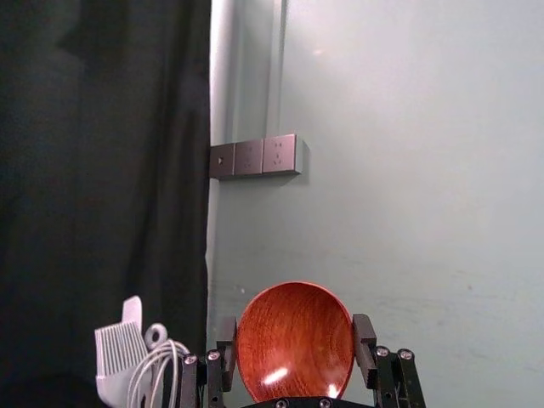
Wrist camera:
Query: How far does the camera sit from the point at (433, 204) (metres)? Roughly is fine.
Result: ~0.63 metres
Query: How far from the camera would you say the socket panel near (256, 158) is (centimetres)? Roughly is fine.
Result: ~81 centimetres
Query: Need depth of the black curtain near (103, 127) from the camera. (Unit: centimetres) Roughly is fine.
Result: ~76 centimetres
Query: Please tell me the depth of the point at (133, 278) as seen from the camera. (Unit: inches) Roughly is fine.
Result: ~32 inches
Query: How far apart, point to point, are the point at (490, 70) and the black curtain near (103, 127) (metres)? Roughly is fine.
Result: ~0.80 metres
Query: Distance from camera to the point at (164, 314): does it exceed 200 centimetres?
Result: No
